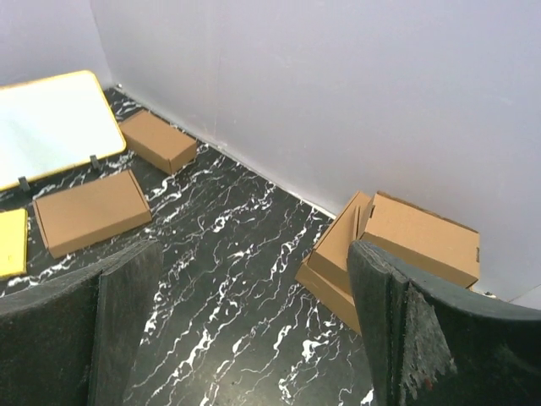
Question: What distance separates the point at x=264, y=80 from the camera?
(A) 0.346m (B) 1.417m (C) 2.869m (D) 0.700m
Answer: (D)

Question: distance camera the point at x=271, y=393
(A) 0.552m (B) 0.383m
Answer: (A)

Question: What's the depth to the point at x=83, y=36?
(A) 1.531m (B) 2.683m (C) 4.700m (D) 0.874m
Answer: (D)

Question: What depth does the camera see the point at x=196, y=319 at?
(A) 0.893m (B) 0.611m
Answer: (B)

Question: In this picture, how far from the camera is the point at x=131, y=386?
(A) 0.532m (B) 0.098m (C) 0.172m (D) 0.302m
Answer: (A)

